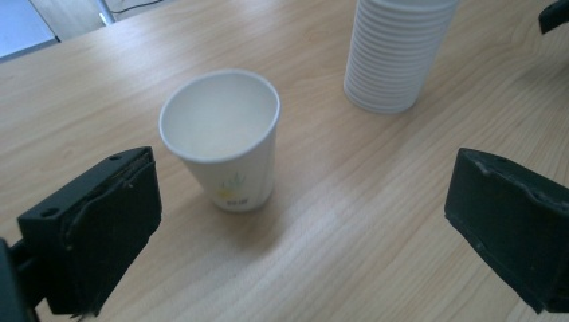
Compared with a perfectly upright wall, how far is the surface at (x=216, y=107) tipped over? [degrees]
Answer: approximately 25 deg
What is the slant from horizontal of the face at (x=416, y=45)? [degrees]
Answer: approximately 90 deg
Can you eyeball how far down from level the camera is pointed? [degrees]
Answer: approximately 53 deg
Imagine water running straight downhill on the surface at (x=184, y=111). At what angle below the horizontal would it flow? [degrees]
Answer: approximately 65 deg
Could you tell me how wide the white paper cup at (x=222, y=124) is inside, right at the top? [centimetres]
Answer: approximately 6.4 cm
